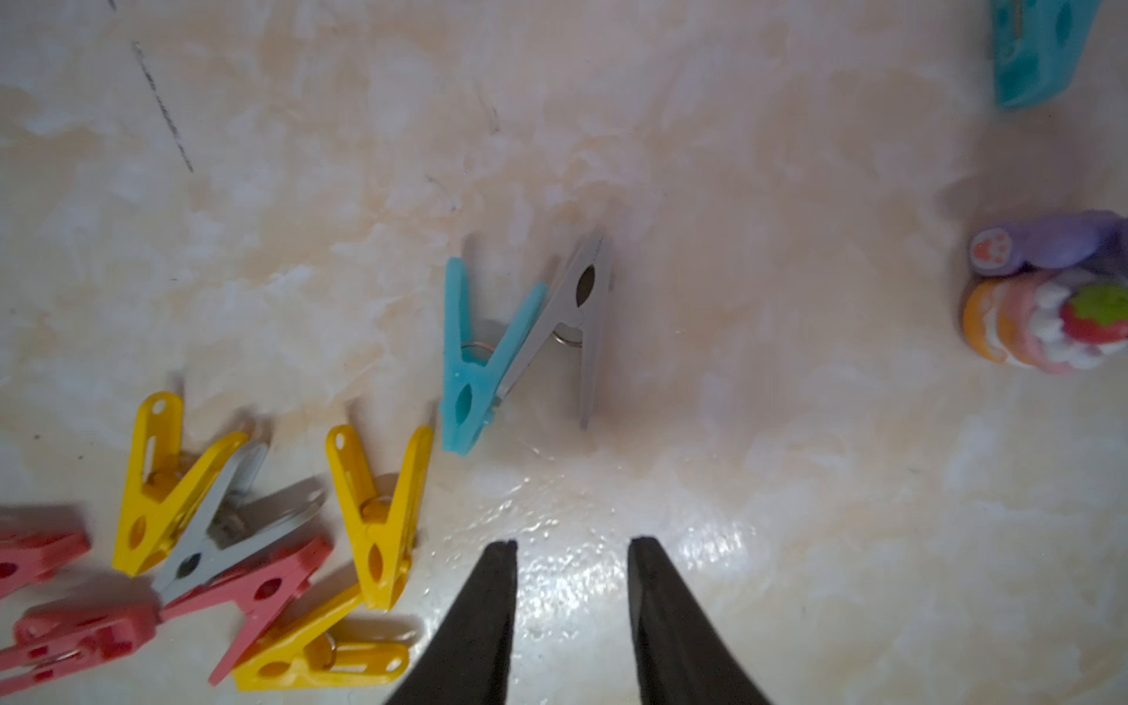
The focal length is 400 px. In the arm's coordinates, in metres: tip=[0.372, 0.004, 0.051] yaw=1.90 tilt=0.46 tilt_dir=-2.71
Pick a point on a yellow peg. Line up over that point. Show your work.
Yellow peg: pixel (382, 522)
Where the gripper would land: (587, 505)
Offset right in the image ~ -0.067 m
Offset up in the image ~ -0.004 m
Image right, in the arm's axes = (cos(yaw), sin(yaw)) = (cos(1.90), sin(1.90)) = (-0.323, 0.946)
Image up, in the arm's axes = (-sin(yaw), cos(yaw)) = (-0.946, -0.323)
Move = offset right * image right + offset up * image up = -0.067 * (-0.323, 0.946) + (-0.004) * (-0.946, -0.323) = (0.025, -0.062) m
Target = tip + move = (0.372, 0.004) + (0.025, -0.062) = (0.397, -0.058) m
Length of the move = sqrt(0.025**2 + (-0.062)**2) = 0.067 m
Lined up already (within 0.02 m)? 0.067 >= 0.02, so no
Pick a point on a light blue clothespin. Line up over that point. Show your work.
Light blue clothespin: pixel (472, 378)
Where the gripper would land: (587, 505)
Offset right in the image ~ -0.037 m
Offset up in the image ~ 0.041 m
Image right, in the arm's axes = (cos(yaw), sin(yaw)) = (cos(1.90), sin(1.90)) = (-0.323, 0.946)
Image up, in the arm's axes = (-sin(yaw), cos(yaw)) = (-0.946, -0.323)
Move = offset right * image right + offset up * image up = -0.037 * (-0.323, 0.946) + 0.041 * (-0.946, -0.323) = (-0.027, -0.048) m
Target = tip + move = (0.372, 0.004) + (-0.027, -0.048) = (0.345, -0.044) m
Length of the move = sqrt((-0.027)**2 + (-0.048)**2) = 0.055 m
Lined up already (within 0.02 m)? 0.055 >= 0.02, so no
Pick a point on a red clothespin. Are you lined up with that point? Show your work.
Red clothespin: pixel (264, 588)
Where the gripper would land: (587, 505)
Offset right in the image ~ -0.109 m
Offset up in the image ~ -0.027 m
Image right, in the arm's axes = (cos(yaw), sin(yaw)) = (cos(1.90), sin(1.90)) = (-0.323, 0.946)
Image up, in the arm's axes = (-sin(yaw), cos(yaw)) = (-0.946, -0.323)
Move = offset right * image right + offset up * image up = -0.109 * (-0.323, 0.946) + (-0.027) * (-0.946, -0.323) = (0.061, -0.094) m
Target = tip + move = (0.372, 0.004) + (0.061, -0.094) = (0.433, -0.090) m
Length of the move = sqrt(0.061**2 + (-0.094)**2) = 0.112 m
Lined up (within 0.02 m)? 0.112 >= 0.02, so no
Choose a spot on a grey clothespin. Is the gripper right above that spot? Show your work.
Grey clothespin: pixel (577, 304)
Where the gripper would land: (587, 505)
Offset right in the image ~ -0.004 m
Offset up in the image ~ 0.063 m
Image right, in the arm's axes = (cos(yaw), sin(yaw)) = (cos(1.90), sin(1.90)) = (-0.323, 0.946)
Image up, in the arm's axes = (-sin(yaw), cos(yaw)) = (-0.946, -0.323)
Move = offset right * image right + offset up * image up = -0.004 * (-0.323, 0.946) + 0.063 * (-0.946, -0.323) = (-0.058, -0.024) m
Target = tip + move = (0.372, 0.004) + (-0.058, -0.024) = (0.314, -0.020) m
Length of the move = sqrt((-0.058)**2 + (-0.024)**2) = 0.063 m
Lined up (within 0.02 m)? 0.063 >= 0.02, so no
